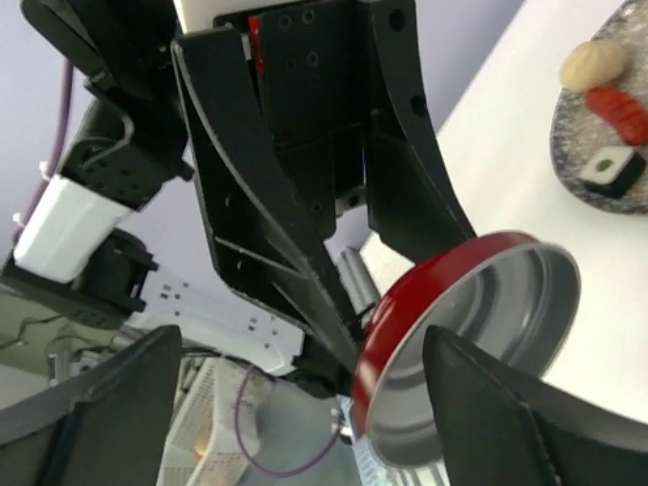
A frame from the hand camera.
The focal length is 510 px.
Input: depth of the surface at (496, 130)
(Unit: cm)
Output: 68.4
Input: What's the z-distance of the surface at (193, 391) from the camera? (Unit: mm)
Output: 1017
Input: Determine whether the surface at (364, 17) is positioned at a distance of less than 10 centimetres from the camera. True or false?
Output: False.
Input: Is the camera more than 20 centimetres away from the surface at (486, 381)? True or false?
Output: False.
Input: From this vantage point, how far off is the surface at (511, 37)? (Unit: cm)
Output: 73.9
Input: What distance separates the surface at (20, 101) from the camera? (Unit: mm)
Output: 730
